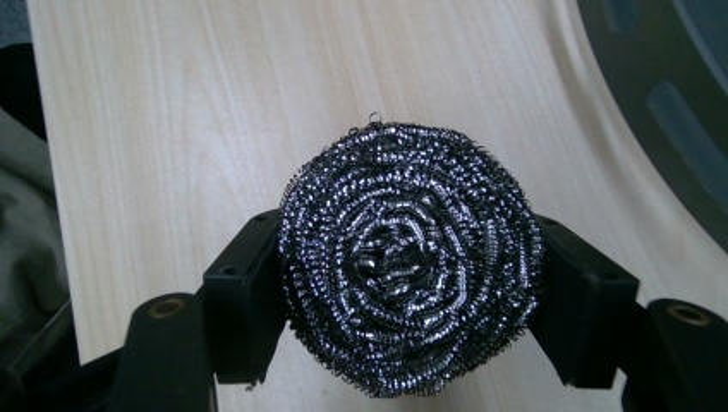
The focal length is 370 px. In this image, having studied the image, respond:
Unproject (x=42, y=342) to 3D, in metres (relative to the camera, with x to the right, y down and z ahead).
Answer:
(-0.205, 0.087, 0.237)

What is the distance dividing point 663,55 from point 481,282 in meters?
0.112

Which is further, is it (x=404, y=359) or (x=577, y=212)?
(x=577, y=212)

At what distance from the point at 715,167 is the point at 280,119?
0.505 ft

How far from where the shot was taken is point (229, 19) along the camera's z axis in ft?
0.545

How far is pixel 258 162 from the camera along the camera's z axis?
0.510 ft

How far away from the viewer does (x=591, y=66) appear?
5.80 inches

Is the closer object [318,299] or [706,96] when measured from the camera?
[318,299]

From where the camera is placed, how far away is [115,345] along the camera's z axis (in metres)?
0.150

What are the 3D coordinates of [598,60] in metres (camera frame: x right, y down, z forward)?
(0.093, -0.058, 0.146)

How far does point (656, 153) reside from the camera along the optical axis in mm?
136

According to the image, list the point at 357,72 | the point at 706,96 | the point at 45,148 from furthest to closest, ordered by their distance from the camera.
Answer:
the point at 45,148 → the point at 357,72 → the point at 706,96

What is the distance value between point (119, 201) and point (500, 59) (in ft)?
0.560

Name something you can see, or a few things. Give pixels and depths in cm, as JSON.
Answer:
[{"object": "scourer", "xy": [411, 258], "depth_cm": 6.3}]

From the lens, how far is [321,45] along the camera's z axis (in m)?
0.160

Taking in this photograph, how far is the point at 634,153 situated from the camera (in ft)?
0.463

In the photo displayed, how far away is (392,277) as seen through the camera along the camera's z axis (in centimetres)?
6.4

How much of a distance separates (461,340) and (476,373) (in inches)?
3.35
